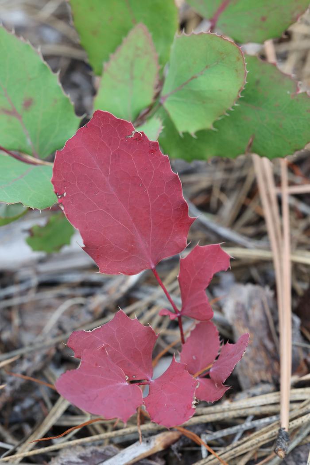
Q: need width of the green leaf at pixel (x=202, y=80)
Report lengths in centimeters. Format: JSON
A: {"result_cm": 3.7}
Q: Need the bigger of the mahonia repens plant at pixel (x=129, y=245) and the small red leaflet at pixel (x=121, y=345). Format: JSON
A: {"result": "mahonia repens plant"}
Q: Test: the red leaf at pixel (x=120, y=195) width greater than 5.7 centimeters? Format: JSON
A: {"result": false}
